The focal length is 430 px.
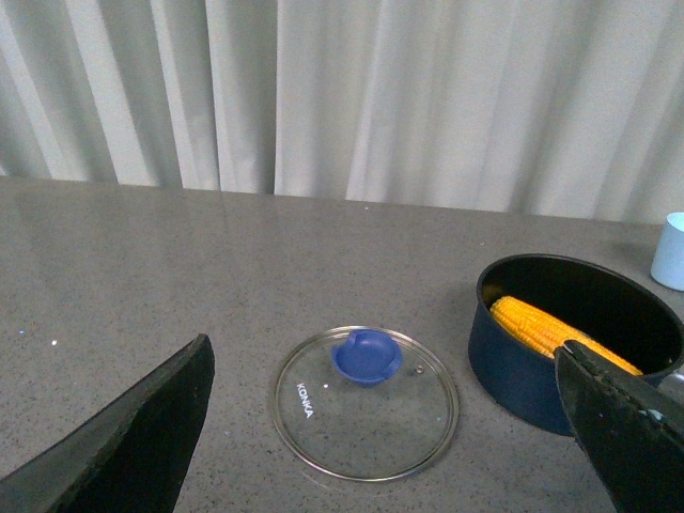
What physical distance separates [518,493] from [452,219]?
464 mm

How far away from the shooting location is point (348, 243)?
24.95 inches

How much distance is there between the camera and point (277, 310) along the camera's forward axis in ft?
1.63

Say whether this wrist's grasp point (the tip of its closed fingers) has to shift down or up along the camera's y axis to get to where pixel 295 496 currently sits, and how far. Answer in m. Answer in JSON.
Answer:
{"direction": "down", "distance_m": 0.150}

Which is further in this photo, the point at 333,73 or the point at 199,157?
the point at 199,157

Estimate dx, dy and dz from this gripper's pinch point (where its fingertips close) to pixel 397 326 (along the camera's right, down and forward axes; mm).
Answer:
(53, 49, 374)

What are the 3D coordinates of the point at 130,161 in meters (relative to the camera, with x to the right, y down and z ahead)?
(-0.377, -0.181, 0.761)

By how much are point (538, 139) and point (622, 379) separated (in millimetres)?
695

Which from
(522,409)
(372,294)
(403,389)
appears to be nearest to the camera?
(522,409)

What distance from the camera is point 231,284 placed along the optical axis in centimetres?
54.1

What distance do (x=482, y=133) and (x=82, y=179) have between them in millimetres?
726

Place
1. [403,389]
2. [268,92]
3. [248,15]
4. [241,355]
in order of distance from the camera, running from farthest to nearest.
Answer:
1. [268,92]
2. [248,15]
3. [241,355]
4. [403,389]

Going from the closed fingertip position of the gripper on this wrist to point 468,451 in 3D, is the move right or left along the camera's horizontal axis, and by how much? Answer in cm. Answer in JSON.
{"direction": "right", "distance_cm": 9.5}

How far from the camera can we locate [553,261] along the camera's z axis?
44.4 centimetres

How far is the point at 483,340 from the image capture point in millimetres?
390

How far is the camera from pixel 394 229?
2.218ft

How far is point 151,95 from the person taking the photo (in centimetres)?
70.5

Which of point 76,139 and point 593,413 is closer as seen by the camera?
point 593,413

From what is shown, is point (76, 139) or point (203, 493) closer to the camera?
point (203, 493)

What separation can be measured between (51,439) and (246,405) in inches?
6.23

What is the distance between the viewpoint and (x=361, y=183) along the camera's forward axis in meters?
0.73

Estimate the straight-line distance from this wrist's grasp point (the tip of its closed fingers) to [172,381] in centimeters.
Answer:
4.6

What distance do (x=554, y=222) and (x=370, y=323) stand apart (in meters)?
0.41

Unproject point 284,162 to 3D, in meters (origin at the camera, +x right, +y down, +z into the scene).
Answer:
(-0.095, -0.168, 0.719)

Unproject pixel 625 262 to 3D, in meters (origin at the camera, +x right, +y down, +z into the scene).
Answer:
(0.402, -0.001, 0.597)

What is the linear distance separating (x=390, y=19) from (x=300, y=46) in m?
0.13

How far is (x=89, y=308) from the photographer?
1.630 ft
